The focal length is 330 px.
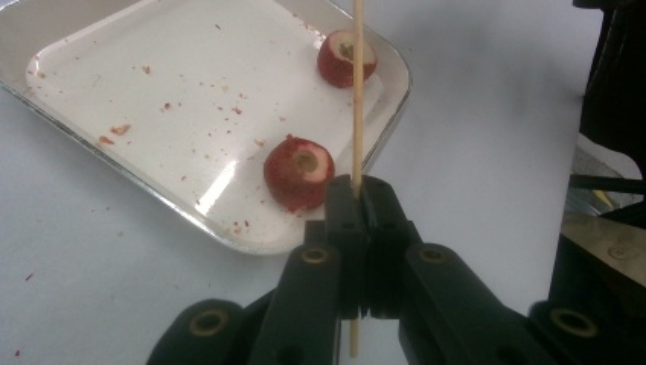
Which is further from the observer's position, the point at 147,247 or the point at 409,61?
the point at 409,61

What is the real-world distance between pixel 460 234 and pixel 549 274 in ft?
0.197

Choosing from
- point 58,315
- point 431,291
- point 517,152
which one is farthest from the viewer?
point 517,152

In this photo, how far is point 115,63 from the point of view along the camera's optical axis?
149 millimetres

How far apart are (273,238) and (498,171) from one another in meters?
0.153

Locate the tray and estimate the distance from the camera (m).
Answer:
(47, 95), 0.133 m

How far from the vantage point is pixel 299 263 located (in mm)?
69

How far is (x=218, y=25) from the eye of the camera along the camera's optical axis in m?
0.180

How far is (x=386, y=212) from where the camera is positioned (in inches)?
3.41

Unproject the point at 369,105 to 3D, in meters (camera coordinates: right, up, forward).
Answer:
(0.027, 0.045, 0.192)

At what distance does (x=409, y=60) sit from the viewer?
0.228 m

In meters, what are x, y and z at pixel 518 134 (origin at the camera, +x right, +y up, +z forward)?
(0.138, 0.034, 0.233)

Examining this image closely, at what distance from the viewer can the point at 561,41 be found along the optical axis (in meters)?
0.330

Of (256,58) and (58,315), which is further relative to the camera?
(256,58)

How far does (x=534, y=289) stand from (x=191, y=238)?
174mm

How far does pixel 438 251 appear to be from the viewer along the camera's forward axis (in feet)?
0.235

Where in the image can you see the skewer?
[358,92]

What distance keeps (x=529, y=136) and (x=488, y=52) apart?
0.082 meters

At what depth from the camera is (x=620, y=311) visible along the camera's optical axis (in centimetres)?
28.9
